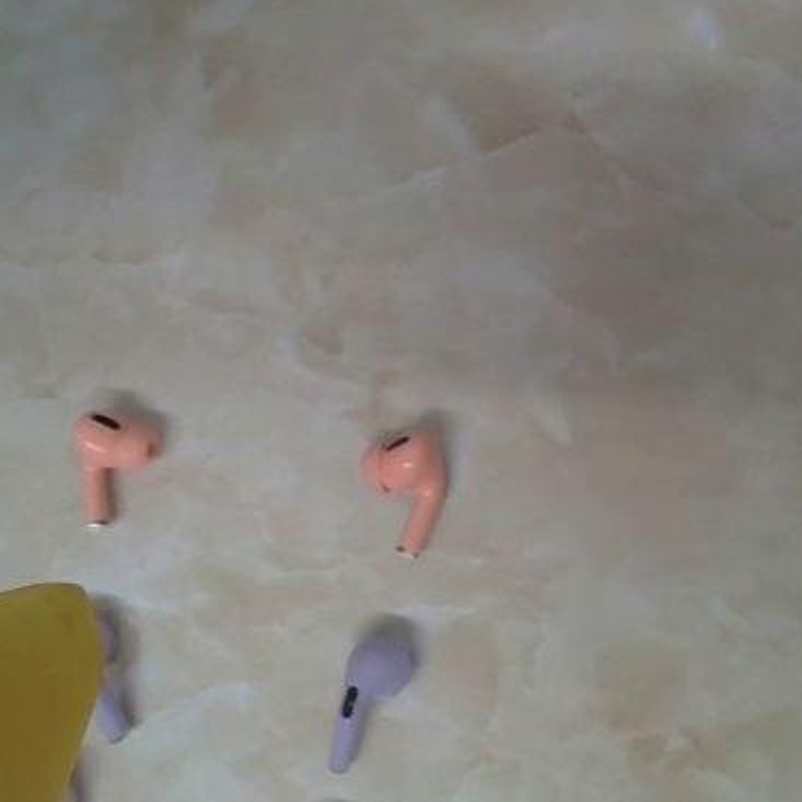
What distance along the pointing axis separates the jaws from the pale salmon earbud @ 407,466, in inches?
4.5

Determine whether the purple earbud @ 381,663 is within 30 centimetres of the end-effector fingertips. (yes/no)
Yes.

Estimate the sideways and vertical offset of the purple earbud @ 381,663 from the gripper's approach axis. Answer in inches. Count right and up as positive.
[-1.3, -4.0]

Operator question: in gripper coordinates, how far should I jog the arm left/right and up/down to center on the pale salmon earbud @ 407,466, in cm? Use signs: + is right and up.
[-2.8, -6.3]

